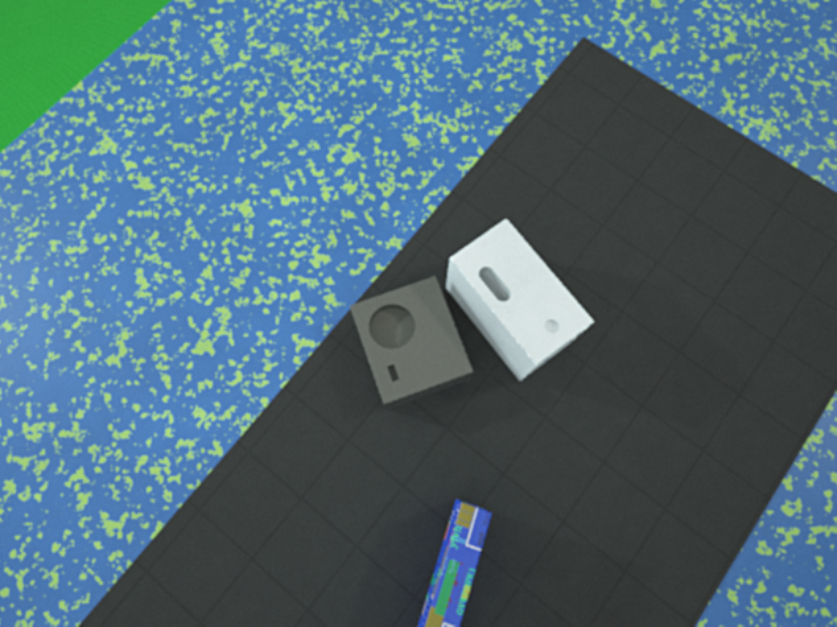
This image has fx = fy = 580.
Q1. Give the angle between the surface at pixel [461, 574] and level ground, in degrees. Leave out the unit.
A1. 0

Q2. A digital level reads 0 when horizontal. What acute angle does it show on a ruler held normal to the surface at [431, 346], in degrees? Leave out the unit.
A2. 90

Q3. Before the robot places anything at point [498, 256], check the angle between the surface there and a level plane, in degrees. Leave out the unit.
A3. 0

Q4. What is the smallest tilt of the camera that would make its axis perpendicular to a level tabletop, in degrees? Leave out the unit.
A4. 16

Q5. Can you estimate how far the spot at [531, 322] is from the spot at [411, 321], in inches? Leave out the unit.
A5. 3

